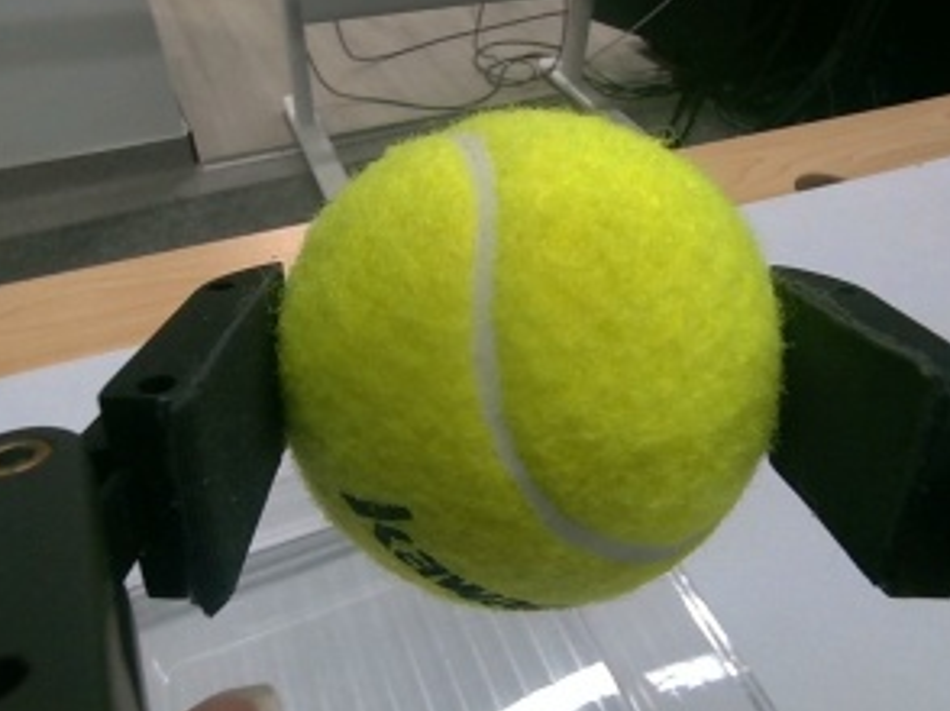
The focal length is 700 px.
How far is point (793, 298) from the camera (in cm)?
10.0
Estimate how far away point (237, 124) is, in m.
1.824
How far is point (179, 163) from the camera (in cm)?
166.6
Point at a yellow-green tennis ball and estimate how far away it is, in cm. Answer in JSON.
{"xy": [531, 347], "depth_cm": 8.0}
